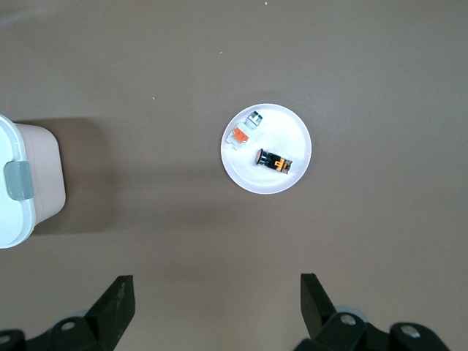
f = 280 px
Not the length, the width: how wide is the white plate @ [281, 134]? (in centimetres)

~18.5cm

Give me the range from the camera to the white plate @ [281, 134]. (in centimetres)

~58.8cm

